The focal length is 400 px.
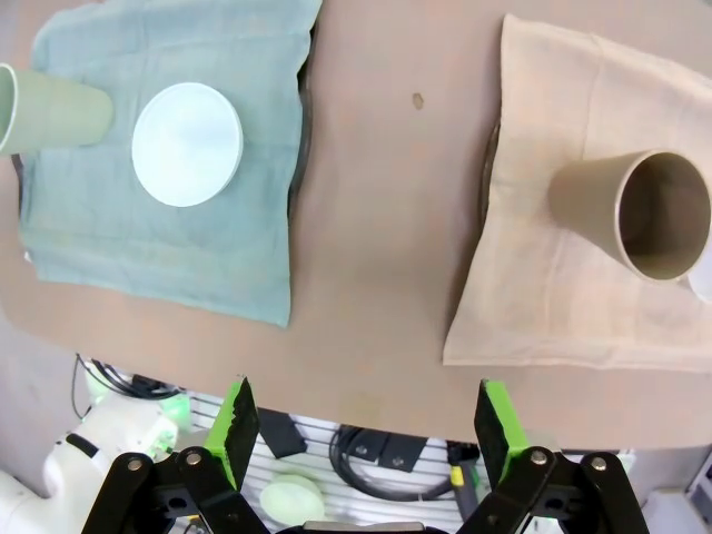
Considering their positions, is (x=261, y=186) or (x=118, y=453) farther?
(x=118, y=453)

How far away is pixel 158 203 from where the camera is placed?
0.393 metres

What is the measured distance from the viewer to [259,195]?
1.255ft

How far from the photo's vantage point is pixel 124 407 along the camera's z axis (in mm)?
581

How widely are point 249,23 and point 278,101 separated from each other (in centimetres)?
9.0

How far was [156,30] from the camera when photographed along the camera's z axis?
340 mm

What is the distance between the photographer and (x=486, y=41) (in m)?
0.328

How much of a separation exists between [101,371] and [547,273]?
701mm

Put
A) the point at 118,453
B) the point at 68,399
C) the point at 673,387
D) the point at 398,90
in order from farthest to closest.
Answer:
the point at 68,399 → the point at 118,453 → the point at 673,387 → the point at 398,90

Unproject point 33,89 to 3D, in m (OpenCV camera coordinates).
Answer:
(-0.265, -0.151, 0.227)

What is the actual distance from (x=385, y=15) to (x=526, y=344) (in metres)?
0.359

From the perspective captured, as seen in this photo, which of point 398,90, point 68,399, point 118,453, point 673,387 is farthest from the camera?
point 68,399

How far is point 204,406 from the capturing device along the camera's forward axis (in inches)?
25.10

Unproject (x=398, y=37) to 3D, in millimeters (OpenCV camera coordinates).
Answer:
(39, -224, 336)

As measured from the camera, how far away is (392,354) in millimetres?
421

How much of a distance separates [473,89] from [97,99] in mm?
383

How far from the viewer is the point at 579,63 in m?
0.308

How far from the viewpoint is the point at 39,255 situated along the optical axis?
0.431 meters

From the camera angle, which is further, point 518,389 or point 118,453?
point 118,453

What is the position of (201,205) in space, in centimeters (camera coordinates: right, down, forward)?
(-15.9, -7.1, 38.8)

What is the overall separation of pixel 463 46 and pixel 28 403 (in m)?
2.584

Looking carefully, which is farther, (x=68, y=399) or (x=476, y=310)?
(x=68, y=399)

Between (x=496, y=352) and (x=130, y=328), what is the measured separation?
1.424ft
